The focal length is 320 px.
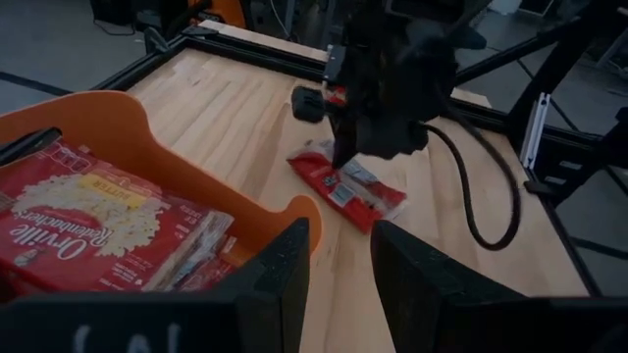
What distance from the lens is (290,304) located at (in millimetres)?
68

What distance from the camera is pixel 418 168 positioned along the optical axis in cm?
53.0

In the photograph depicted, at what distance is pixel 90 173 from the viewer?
10.10 inches

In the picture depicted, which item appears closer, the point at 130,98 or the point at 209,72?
the point at 130,98

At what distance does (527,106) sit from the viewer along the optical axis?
635mm

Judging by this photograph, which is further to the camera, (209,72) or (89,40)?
(89,40)

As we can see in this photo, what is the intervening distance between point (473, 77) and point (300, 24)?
9.149 ft

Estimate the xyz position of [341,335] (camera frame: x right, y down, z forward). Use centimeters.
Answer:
(2.4, 14.7, 29.8)

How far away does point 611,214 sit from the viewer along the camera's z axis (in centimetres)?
201.5

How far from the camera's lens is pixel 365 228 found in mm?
400

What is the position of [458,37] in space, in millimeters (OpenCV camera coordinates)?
(112, -112, 249)

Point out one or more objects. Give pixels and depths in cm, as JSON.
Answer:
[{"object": "orange basket", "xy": [129, 127], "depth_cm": 32.9}]

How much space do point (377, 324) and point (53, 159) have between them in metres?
0.33

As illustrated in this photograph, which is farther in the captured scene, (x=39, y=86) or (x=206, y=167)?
(x=39, y=86)

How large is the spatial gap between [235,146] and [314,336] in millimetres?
293

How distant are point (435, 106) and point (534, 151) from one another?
464mm

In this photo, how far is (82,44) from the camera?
2344 millimetres

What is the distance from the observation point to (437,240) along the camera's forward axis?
41.8cm
